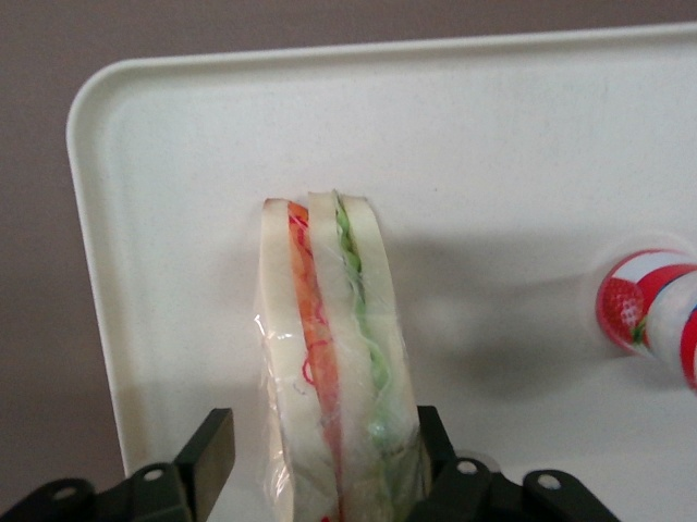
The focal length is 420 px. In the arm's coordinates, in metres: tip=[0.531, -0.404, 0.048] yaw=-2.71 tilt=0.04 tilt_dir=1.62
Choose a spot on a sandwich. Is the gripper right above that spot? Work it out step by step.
Sandwich: at (342, 396)
Spot straight below the gripper: (320, 402)
Gap right in the picture ≈ 0.010 m
Gap up in the picture ≈ 0.021 m
Picture right, in the arm's axes = (cos(yaw), sin(yaw)) = (cos(-2.71), sin(-2.71)) = (-0.908, -0.418)
Picture up, in the arm's axes = (-sin(yaw), cos(yaw)) = (0.418, -0.908)
Move = gap right × picture right + gap up × picture up = 0.010 × (-0.908, -0.418) + 0.021 × (0.418, -0.908) = (0.000, -0.023) m
New position = tip + move = (0.531, -0.404) + (0.000, -0.023) = (0.531, -0.427) m
Distance to move = √(0.000² + (-0.023)²) = 0.023 m
Lined up (within 0.02 m)? 0.023 ≥ 0.02, so no
